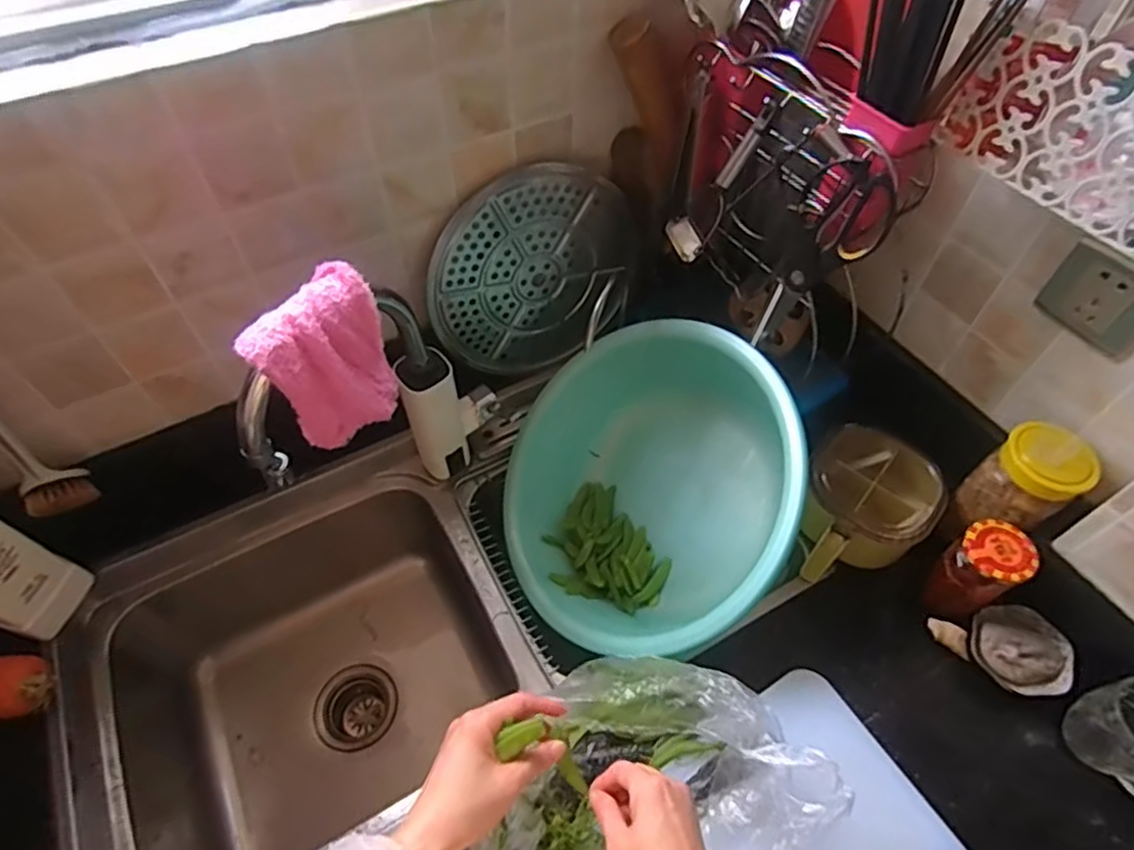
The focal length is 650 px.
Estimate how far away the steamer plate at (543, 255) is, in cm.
82.1
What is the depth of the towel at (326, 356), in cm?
54.3
